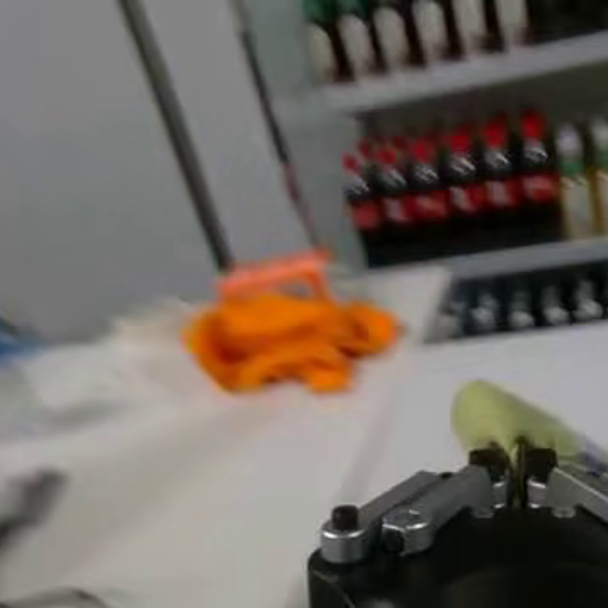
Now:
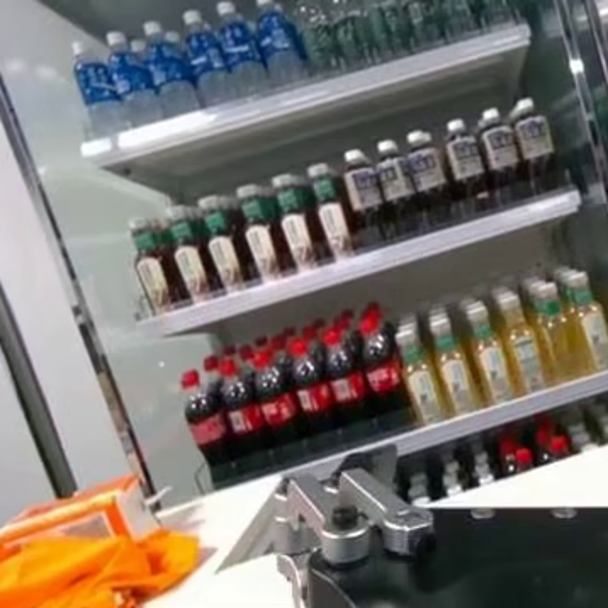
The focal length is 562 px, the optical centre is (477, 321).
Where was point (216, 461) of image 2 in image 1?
[372, 243]
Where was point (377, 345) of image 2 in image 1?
[539, 151]
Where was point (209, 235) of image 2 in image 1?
[377, 7]
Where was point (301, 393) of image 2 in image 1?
[456, 190]
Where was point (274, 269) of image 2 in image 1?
[443, 54]
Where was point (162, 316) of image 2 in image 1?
[326, 95]
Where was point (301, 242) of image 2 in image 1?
[474, 26]
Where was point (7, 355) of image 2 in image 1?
[166, 116]
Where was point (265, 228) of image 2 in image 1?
[438, 7]
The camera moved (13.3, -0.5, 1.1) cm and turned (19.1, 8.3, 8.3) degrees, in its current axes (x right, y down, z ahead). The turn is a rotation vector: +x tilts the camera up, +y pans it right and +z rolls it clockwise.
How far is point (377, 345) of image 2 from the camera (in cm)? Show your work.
Match in image 1: (539, 151)
Lens distortion: small
With the camera's turn undone = (539, 151) rotated by (-19.1, -8.3, -8.3) degrees = (445, 342)
Parallax in x = 445 - 377 = 68 px
Pixels from centre = 445 - 477 = -32 px
Depth = (focal length × move right - pixels from centre × move ahead) / parallax = (562 × 13.3 - (-32) × 1.1) / 68 = (7474.6 - (-35.2)) / 68 = 7509.8 / 68 = 110.4 cm
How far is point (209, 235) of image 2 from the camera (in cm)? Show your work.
Match in image 1: (377, 7)
Lens distortion: small
With the camera's turn undone = (377, 7) rotated by (-19.1, -8.3, -8.3) degrees = (277, 235)
Parallax in x = 277 - 209 = 68 px
Pixels from centre = 277 - 477 = -200 px
Depth = (focal length × move right - pixels from centre × move ahead) / parallax = (562 × 13.3 - (-200) × 1.1) / 68 = (7474.6 - (-220)) / 68 = 7694.6 / 68 = 113.2 cm
